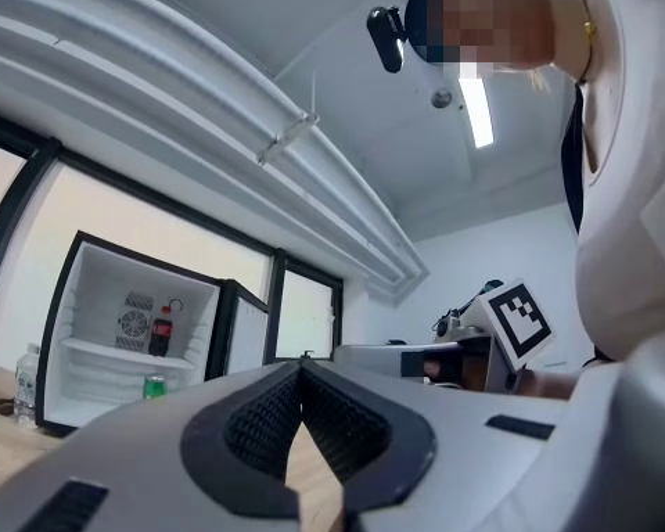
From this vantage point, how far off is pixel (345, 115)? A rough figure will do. 1.9 m
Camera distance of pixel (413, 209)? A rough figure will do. 3.1 m
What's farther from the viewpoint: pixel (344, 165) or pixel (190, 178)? Pixel (344, 165)
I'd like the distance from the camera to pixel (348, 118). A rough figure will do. 1.9 m
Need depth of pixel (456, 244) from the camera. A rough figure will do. 2.6 m
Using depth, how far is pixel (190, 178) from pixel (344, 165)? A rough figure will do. 0.8 m
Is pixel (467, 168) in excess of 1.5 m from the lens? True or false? True
